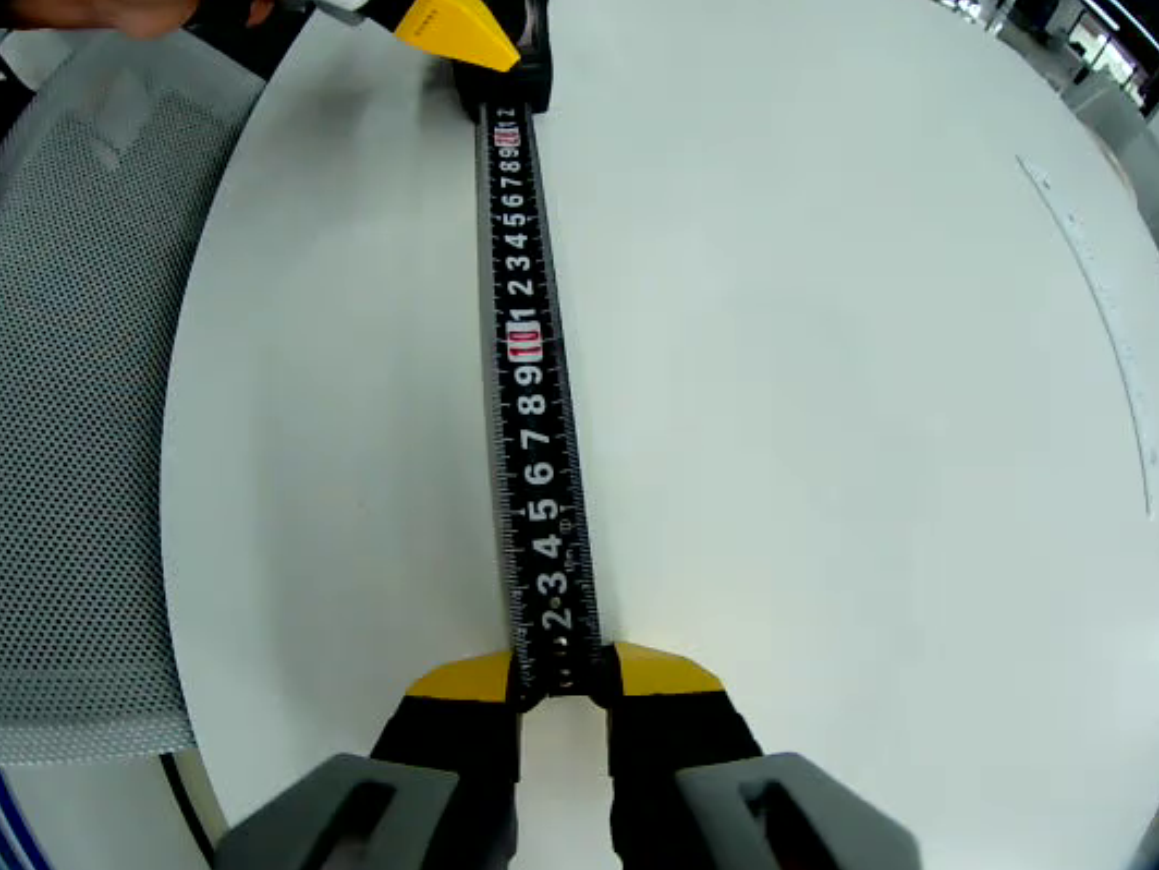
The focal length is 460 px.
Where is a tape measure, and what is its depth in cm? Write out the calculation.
Location: (541, 504)
Endpoints: (491, 405), (569, 396)
Span in pixels = √((569 - 491)² + (405 - 396)²) = 79 px
Real span ≈ 2.2 cm
Distance from the camera = focal length · real span / span in pixels = 460 · 2.2 / 79 = 12.8 cm
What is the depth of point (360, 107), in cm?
19.0
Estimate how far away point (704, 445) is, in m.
0.138
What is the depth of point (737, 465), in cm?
13.7
